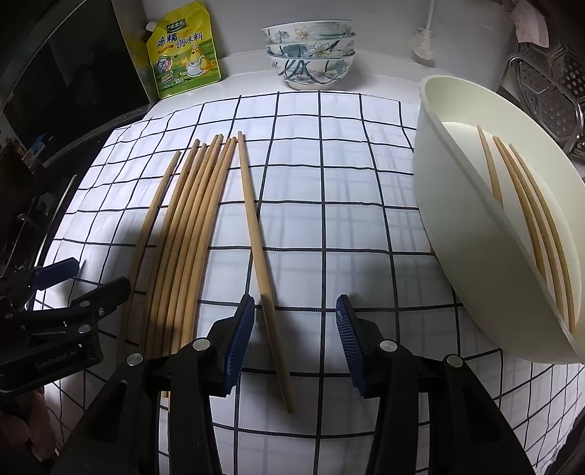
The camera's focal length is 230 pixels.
1. Which one is more in the foreground, the spot at 329,132 or the spot at 200,247?
(A) the spot at 329,132
(B) the spot at 200,247
B
2. which one closer to camera, the spot at 222,263 or the spot at 374,126?
(A) the spot at 222,263
(B) the spot at 374,126
A
3. Going by depth from the camera, is the spot at 326,256 the nearer one relative to the spot at 306,164?
(A) Yes
(B) No
A
